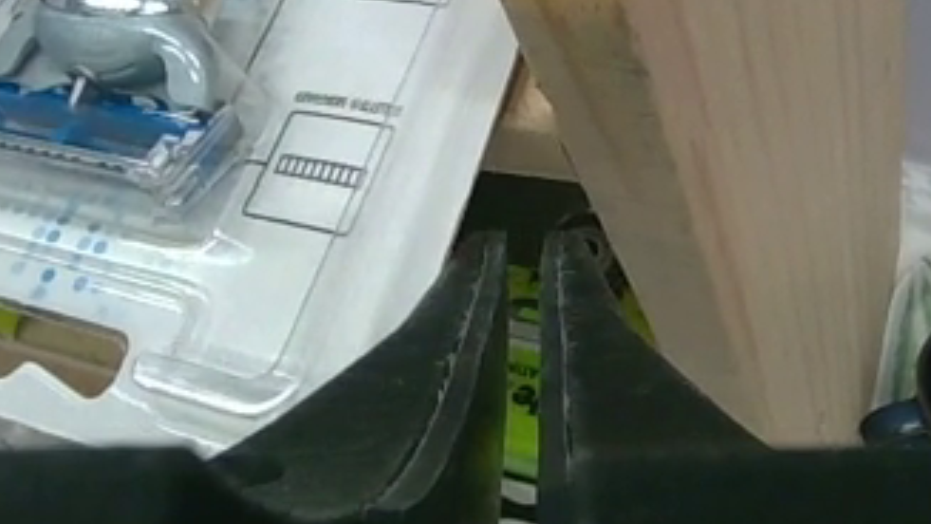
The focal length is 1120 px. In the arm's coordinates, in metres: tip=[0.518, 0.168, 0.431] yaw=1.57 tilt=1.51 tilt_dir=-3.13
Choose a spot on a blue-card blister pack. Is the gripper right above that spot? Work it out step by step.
Blue-card blister pack: at (155, 160)
Spot straight below the gripper: (525, 259)
Offset right in the picture ≈ -0.042 m
Offset up in the picture ≈ 0.006 m
Picture right, in the arm's axes = (cos(yaw), sin(yaw)) = (cos(1.57), sin(1.57)) = (0.001, 1.000)
Picture up, in the arm's axes = (-sin(yaw), cos(yaw)) = (-1.000, 0.001)
Move = offset right × picture right + offset up × picture up = -0.042 × (0.001, 1.000) + 0.006 × (-1.000, 0.001) = (-0.006, -0.042) m
Target = tip + move = (0.518, 0.168) + (-0.006, -0.042) = (0.512, 0.126) m
Distance to move = √((-0.006)² + (-0.042)²) = 0.042 m
Lined up (within 0.02 m)? 0.042 ≥ 0.02, so no
